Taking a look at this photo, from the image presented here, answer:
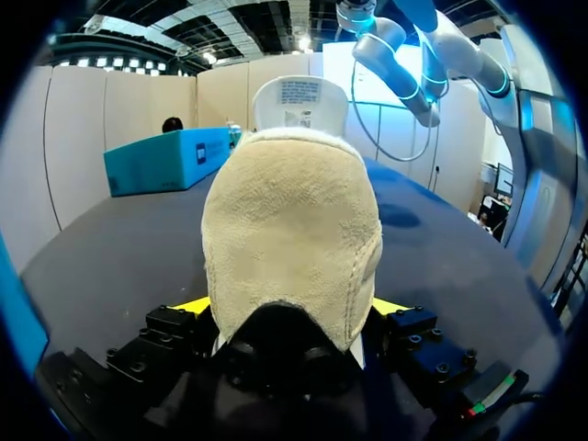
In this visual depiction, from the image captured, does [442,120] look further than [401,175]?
Yes

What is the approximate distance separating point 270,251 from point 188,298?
124 millimetres

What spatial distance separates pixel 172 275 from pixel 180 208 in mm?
185

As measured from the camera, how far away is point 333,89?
12.1 centimetres

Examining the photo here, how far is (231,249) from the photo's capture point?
6.2 centimetres

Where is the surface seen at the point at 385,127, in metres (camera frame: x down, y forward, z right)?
(-1.077, 1.766, 1.025)

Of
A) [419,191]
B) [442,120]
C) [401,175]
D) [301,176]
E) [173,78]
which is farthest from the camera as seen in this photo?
[173,78]

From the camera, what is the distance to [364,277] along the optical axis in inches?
2.49

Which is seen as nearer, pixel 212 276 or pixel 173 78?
pixel 212 276

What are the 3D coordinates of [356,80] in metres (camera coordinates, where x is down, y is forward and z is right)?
(-1.279, 1.298, 0.563)

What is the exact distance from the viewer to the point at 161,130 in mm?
1932

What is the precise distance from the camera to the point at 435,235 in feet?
0.771

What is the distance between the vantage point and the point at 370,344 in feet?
0.240

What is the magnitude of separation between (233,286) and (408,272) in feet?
0.583

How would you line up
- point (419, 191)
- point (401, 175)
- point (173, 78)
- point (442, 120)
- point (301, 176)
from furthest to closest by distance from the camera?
point (173, 78) → point (442, 120) → point (401, 175) → point (419, 191) → point (301, 176)

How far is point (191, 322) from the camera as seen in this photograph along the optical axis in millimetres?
65

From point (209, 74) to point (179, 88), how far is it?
0.474 meters

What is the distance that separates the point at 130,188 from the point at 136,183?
0.115ft

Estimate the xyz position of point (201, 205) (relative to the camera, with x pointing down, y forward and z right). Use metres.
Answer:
(-0.035, 0.315, -0.159)

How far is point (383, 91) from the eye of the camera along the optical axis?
1224mm

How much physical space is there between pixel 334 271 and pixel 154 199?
0.435m

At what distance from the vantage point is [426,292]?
14.2 cm

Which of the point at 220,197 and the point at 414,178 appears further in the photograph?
the point at 414,178
